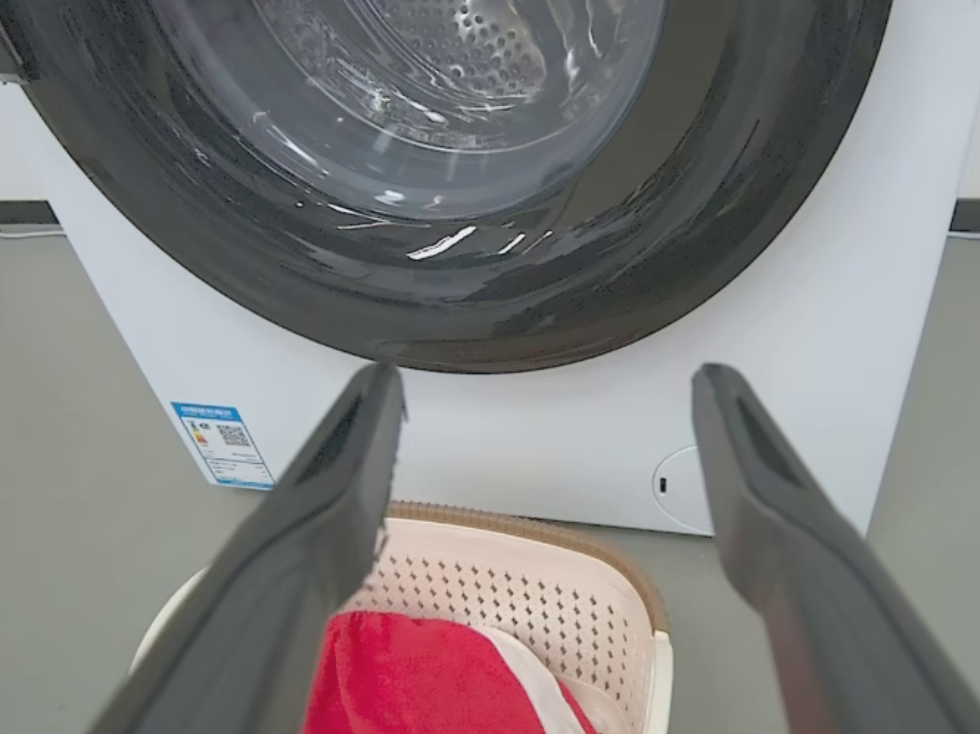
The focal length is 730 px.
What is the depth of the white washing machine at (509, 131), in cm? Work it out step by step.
Real span ≈ 59.3 cm
Endpoints: (21, 131), (968, 131)
Span in the image = 968 - 21 = 947 px
Distance from the camera = focal length * real span / span in the image = 730 * 59.3 / 947 = 45.7 cm
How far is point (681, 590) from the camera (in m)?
0.616
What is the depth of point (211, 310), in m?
0.573
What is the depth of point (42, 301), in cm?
116.8
